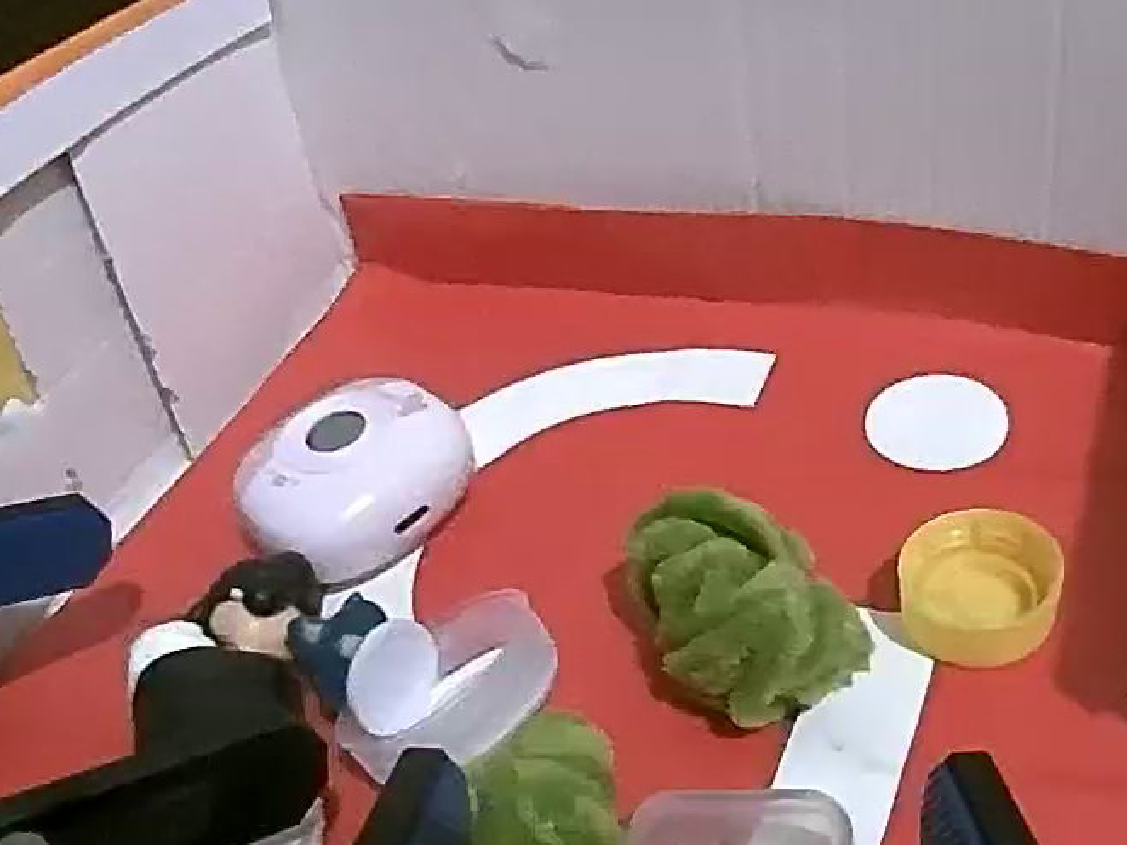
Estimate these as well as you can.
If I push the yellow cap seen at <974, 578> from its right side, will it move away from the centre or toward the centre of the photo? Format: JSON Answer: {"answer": "toward the centre"}
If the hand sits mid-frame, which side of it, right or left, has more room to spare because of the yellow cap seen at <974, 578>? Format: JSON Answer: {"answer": "left"}
